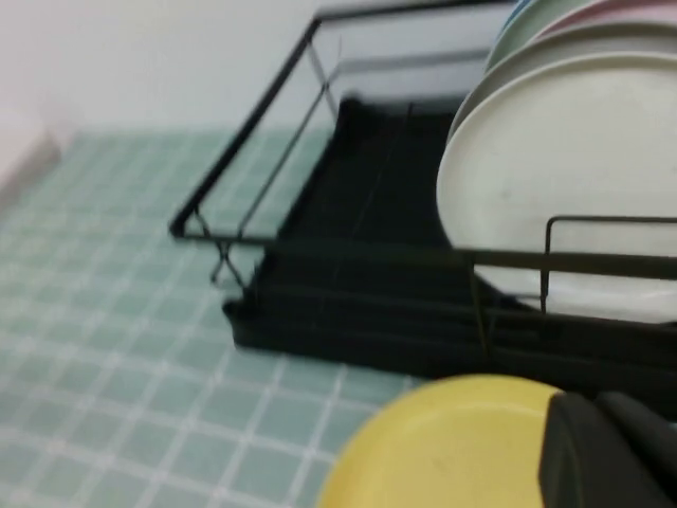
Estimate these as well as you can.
Q1. At what distance from the camera does the yellow plate @ (455, 451) appear?
A1. about 39.3 centimeters

Q2. distance from camera to the spot at pixel (327, 64)?
A2. about 67.9 centimeters

Q3. Which is farther out, the spot at pixel (284, 302) or the spot at pixel (575, 381)?
A3. the spot at pixel (284, 302)

Q4. What is the distance between the camera and the spot at pixel (322, 370)?
A4. about 48.2 centimeters

Q5. What is the distance between the camera and the spot at pixel (623, 475)?
A5. about 8.5 centimeters

Q6. From where this photo was taken, how far away is the spot at pixel (673, 250)?
A6. about 38.2 centimeters

Q7. So how far away from us is the spot at pixel (90, 279) in this picture?
A7. about 64.1 centimeters

